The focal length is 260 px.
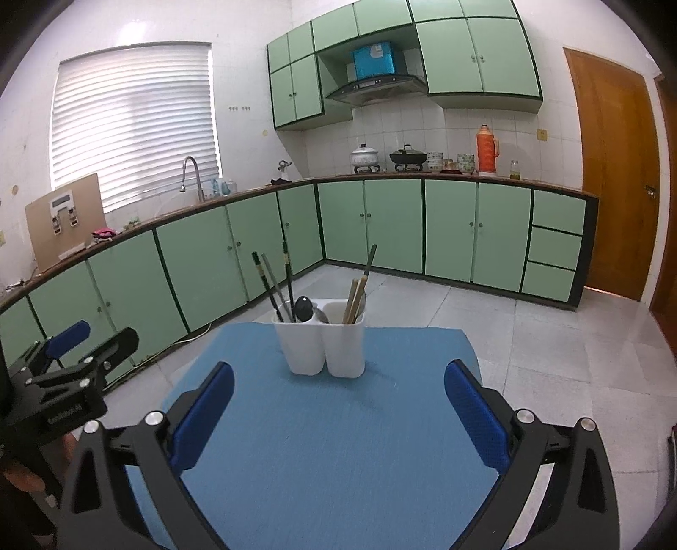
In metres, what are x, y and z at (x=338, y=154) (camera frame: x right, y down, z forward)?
(-0.003, -1.410, 2.490)

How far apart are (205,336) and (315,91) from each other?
217.9 centimetres

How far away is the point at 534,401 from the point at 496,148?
1497 mm

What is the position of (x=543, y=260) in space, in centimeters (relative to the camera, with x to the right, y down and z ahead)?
(131.5, -17.9, 128.2)

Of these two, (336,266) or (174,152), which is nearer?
(174,152)

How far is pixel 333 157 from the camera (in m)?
2.543

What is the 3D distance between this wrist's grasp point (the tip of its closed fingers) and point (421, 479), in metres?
0.271

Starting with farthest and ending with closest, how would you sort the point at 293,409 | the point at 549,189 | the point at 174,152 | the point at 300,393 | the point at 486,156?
1. the point at 174,152
2. the point at 486,156
3. the point at 549,189
4. the point at 300,393
5. the point at 293,409

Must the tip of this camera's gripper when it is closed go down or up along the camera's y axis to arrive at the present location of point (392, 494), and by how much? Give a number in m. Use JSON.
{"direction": "down", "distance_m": 0.224}

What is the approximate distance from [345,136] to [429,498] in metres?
2.799

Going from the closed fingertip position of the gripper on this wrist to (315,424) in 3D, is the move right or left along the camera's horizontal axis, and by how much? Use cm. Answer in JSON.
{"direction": "left", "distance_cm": 3.7}

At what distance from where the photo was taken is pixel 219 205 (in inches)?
57.50

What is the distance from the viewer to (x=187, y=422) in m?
0.072

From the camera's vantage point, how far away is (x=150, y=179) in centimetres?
144.9

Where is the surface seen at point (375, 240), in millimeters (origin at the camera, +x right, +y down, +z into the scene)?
(297, -382, 2030)

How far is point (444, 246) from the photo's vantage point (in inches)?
66.97

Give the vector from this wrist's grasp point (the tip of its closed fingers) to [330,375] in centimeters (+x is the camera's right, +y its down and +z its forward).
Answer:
(-1.7, 12.5, 33.7)

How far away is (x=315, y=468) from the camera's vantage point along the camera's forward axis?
29.4 cm

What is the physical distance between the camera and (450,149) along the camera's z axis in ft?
5.987

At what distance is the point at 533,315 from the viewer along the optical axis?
1319 mm

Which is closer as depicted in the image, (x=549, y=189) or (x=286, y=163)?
(x=549, y=189)

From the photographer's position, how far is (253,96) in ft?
6.348

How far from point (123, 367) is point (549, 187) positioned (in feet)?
9.038

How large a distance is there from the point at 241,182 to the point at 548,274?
2572mm

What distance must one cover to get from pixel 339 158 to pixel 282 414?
264.1cm

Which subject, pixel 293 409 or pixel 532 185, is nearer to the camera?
pixel 293 409

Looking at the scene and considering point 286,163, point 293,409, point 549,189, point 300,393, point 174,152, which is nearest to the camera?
point 293,409
